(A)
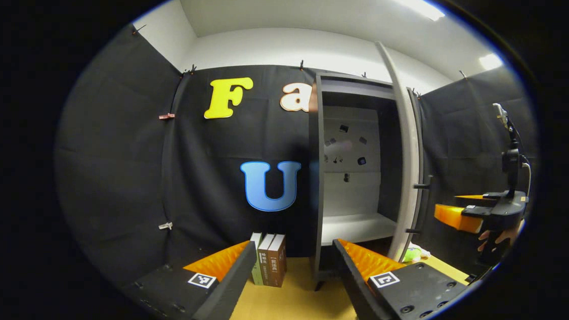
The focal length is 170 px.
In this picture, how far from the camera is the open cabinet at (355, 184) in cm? 75.3 cm
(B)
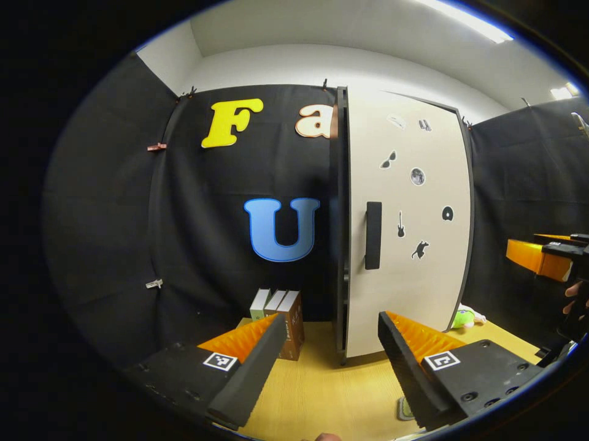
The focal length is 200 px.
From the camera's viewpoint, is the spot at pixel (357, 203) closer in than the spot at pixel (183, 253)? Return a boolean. true
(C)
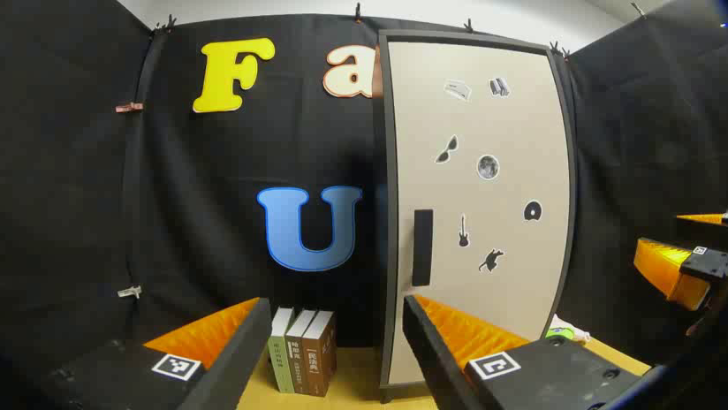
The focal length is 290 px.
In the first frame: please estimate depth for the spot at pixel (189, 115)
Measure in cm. 82.8 cm
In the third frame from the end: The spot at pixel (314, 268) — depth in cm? 46.7 cm
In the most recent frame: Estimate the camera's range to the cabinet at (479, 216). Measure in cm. 47.0 cm
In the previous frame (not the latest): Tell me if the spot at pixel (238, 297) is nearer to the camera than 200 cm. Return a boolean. true
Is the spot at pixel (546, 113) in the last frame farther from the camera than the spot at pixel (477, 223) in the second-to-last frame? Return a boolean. false
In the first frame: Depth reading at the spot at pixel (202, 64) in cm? 90.2 cm
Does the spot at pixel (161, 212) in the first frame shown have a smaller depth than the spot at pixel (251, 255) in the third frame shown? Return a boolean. true
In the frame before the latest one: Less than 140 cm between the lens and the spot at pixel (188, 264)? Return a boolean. true
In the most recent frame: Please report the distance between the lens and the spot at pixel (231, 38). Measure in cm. 78.5 cm
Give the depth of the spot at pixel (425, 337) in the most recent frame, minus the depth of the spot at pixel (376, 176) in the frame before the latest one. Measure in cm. -26.2 cm
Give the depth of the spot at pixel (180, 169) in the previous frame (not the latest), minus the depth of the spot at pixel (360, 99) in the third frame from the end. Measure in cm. 19.9 cm
